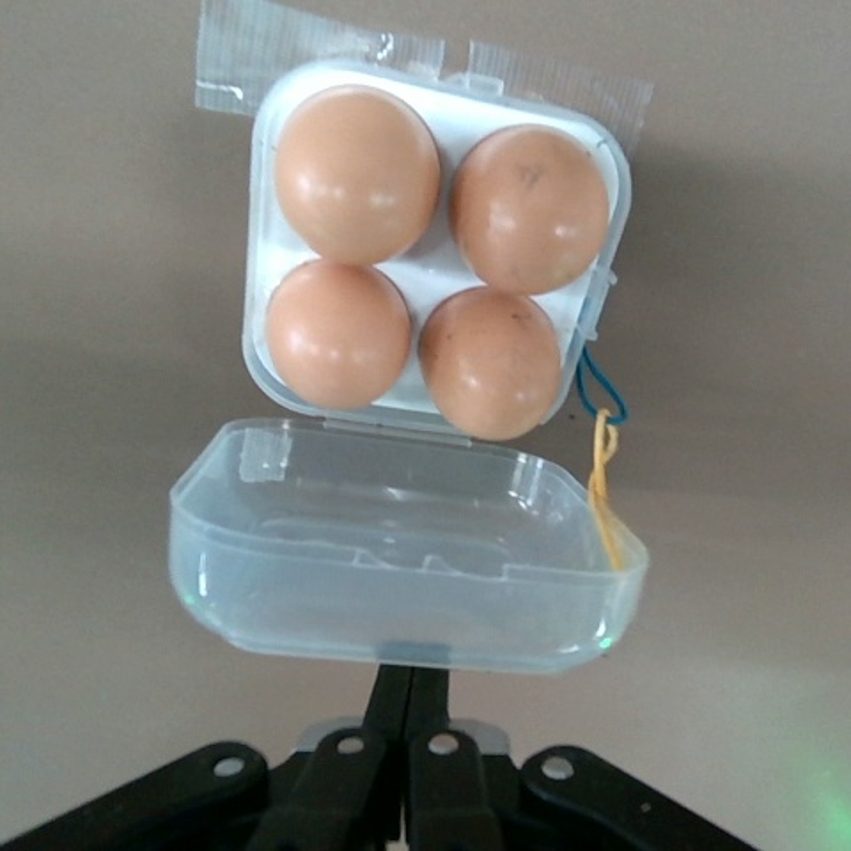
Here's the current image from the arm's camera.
Question: how wide the brown egg is? Reply in plain English.
Answer: The real-world width of the brown egg is close to 4 cm.

Question: Please report the distance between the lens and the brown egg. Reply in plain English.
Answer: The camera is separated from the brown egg by 16 cm.

